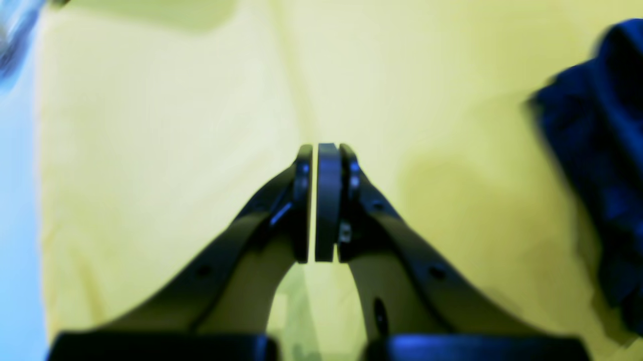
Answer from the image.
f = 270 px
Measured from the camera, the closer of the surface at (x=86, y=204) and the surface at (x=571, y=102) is the surface at (x=571, y=102).
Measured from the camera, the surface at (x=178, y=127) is 240 mm away.
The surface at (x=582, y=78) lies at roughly 191 mm from the camera.
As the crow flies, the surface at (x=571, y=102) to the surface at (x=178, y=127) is 313 mm.
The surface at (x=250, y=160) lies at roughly 229 mm from the camera.
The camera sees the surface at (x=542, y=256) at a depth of 192 mm.
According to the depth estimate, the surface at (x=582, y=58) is 219 mm from the camera.
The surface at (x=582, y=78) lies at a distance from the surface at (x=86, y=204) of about 399 mm.
